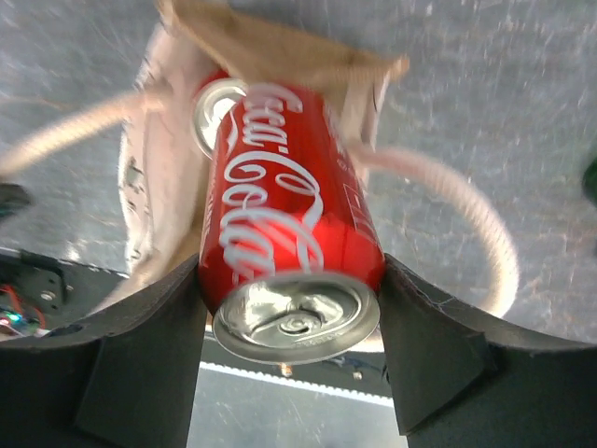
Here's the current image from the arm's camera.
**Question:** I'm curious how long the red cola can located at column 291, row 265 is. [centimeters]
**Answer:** 11.8 cm

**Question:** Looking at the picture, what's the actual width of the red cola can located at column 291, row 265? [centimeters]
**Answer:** 5.8 cm

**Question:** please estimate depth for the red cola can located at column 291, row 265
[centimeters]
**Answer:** 10.4 cm

